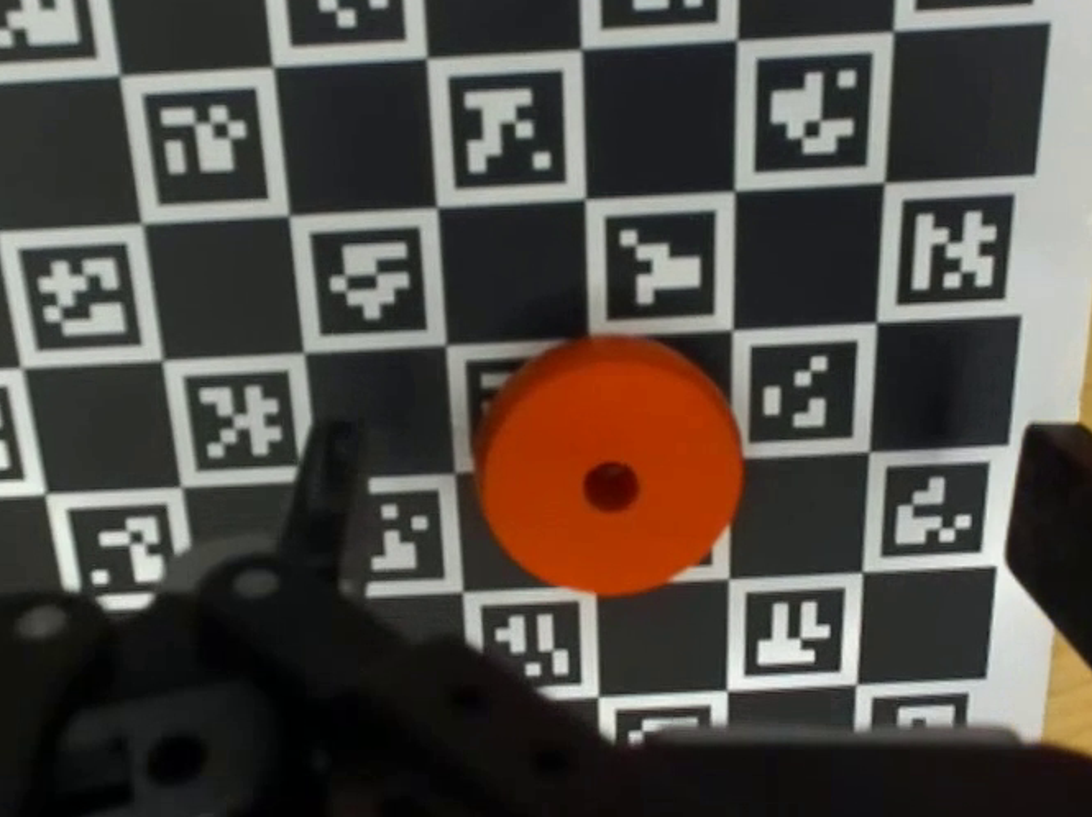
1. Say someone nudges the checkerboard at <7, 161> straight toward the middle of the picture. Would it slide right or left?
right
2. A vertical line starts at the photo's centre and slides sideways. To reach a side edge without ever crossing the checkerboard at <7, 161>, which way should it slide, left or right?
right
